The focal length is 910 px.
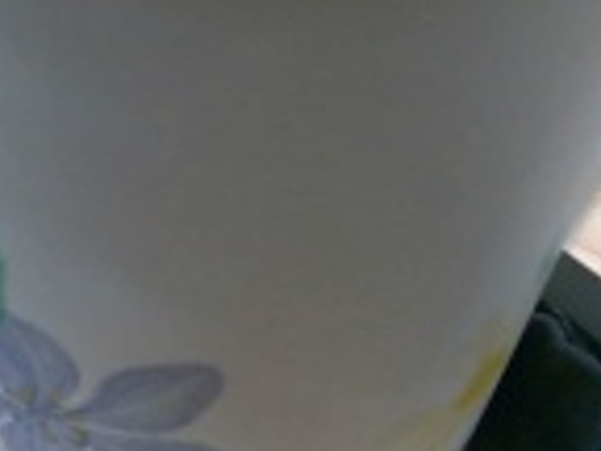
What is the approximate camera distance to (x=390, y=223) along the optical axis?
4.9cm

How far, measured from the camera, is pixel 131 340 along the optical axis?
0.052 m

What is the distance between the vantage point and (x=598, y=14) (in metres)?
0.046

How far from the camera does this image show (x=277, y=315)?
0.170 ft

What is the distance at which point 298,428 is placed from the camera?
0.199 feet

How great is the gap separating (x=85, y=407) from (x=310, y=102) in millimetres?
26

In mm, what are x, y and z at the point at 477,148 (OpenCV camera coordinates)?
(8, -4, 48)

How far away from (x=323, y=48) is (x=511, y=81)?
10 millimetres

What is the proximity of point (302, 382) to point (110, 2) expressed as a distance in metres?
0.029

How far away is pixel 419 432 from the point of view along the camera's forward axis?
0.225ft

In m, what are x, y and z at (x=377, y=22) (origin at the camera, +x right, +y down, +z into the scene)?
(0.003, -0.009, 0.040)

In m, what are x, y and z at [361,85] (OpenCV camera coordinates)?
(0.002, -0.006, 0.042)

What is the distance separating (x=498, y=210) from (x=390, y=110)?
1.2 centimetres

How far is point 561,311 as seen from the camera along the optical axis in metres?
0.086

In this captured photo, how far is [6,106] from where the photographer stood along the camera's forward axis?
0.040m

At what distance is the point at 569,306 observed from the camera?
0.282 feet
